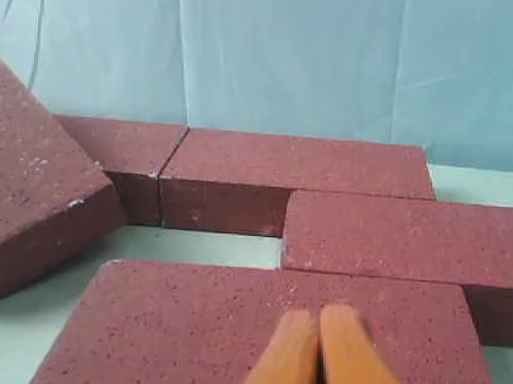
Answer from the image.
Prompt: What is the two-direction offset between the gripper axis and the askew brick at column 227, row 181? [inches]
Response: It's 3.1 in left and 3.9 in down.

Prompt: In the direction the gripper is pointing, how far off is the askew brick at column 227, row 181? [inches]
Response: About 15.1 in along the axis.

